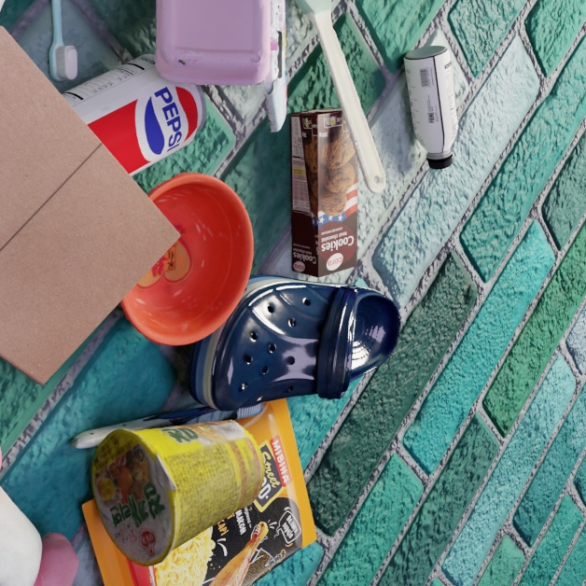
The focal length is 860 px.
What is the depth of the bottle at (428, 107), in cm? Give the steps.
Endpoints: (426, 46), (439, 168)
Physical size: about 11.8 cm
Size in pixels = sqrt((439 - 426)^2 + (168 - 46)^2) = 123 px
Distance from the camera = focal length * physical size / size in pixels = 860 * 11.8 / 123 = 82.5 cm
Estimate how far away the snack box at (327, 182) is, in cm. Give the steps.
Endpoints: (323, 109), (325, 275)
Physical size: about 14.6 cm
Size in pixels = sqrt((325 - 323)^2 + (275 - 109)^2) = 166 px
Distance from the camera = focal length * physical size / size in pixels = 860 * 14.6 / 166 = 75.6 cm
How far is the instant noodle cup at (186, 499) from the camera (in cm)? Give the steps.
Endpoints: (91, 478), (263, 478)
Physical size: about 13.1 cm
Size in pixels = 263 - 91 = 172 px
Distance from the camera = focal length * physical size / size in pixels = 860 * 13.1 / 172 = 65.5 cm
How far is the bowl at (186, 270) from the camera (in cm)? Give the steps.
Endpoints: (214, 176), (169, 346)
Physical size: about 13.3 cm
Size in pixels = sqrt((214 - 169)^2 + (346 - 176)^2) = 176 px
Distance from the camera = focal length * physical size / size in pixels = 860 * 13.3 / 176 = 65.0 cm
